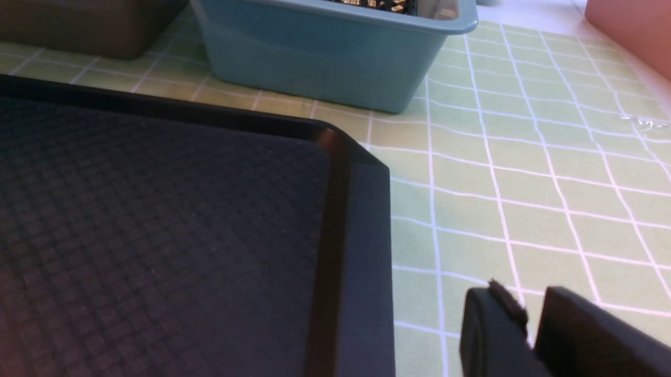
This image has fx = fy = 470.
Check if point (4, 298) is closer to camera than the green table located at (524, 183). Return a boolean. -> True
Estimate how far from the lens point (543, 161) is. Report lengths in centimeters. -> 38.9 cm.
Point (259, 75) is how far from the camera? Report lengths in centimeters. -> 40.3 cm.
how far away is point (14, 325) from the camera in this shot
Report lengths in centimeters. -> 22.9 cm.
